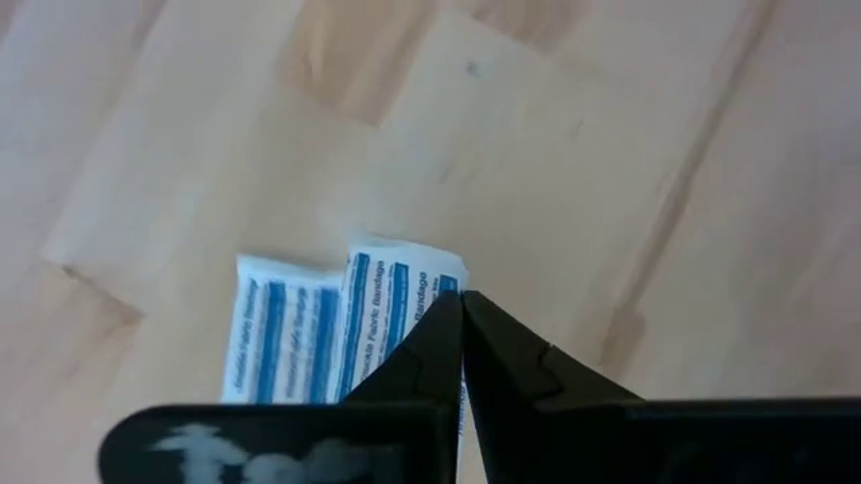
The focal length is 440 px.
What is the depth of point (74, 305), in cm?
14.9
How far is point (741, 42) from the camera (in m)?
0.14
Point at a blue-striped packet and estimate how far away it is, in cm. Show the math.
Position in the image: (279, 363)
Edges: (232, 328), (333, 340)
Apparent size = √((333 - 232)² + (340 - 328)²) = 102 px
True size ≈ 3.5 cm
Depth = focal length × true size / apparent size = 440 × 3.5 / 102 = 15.1 cm
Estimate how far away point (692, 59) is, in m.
0.14
